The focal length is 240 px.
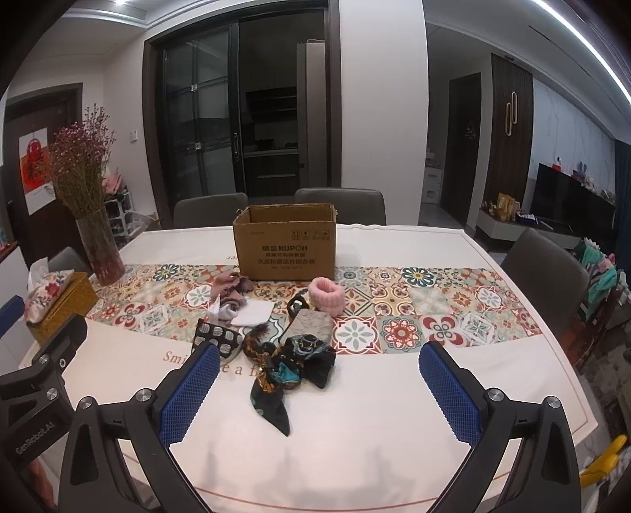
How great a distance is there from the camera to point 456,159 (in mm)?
2818

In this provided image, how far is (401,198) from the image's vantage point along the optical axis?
162.3 centimetres

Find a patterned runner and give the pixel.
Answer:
[414,311]

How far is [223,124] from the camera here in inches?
57.65

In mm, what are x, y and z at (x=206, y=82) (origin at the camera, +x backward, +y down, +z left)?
(-1260, -1418, 848)

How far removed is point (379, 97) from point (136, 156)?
1953mm

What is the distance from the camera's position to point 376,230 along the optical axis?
0.852 meters

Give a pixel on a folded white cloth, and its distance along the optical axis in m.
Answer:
(254, 312), 0.493 m

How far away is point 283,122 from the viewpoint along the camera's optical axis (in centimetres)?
324.3

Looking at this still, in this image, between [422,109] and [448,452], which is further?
[422,109]

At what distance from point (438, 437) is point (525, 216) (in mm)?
2879

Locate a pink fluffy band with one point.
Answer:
[327,293]

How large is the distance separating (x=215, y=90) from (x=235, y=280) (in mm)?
1662

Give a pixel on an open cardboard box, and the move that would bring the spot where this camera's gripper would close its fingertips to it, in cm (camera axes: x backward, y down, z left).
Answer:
(284, 242), offset (-40.2, -10.2, 7.8)

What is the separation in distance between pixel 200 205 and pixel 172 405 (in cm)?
104.1

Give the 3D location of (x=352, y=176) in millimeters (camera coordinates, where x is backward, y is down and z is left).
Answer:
(-1564, -654, -229)

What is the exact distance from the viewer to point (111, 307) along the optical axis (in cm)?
49.3

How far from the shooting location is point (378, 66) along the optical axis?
44.04 inches

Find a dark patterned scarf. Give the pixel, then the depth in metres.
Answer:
(290, 367), 0.349 metres

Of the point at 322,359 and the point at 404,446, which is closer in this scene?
the point at 404,446

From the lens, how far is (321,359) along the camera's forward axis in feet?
1.148

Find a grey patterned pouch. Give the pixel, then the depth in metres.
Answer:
[310,324], 0.452 metres

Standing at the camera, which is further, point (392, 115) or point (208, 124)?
point (208, 124)
